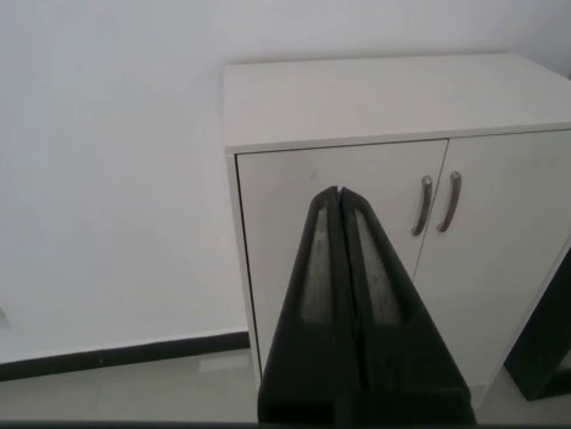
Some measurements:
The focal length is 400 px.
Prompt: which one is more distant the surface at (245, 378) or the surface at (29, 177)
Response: surface at (245, 378)

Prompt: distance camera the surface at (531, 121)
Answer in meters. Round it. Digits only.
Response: 0.46

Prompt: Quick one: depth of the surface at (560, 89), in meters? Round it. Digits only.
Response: 0.55

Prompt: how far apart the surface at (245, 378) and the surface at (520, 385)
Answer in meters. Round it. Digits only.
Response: 0.71

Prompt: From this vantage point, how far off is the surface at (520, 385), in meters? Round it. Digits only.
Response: 0.97

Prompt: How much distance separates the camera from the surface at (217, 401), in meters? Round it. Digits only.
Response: 1.01

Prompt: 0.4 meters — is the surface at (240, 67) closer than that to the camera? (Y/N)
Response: N

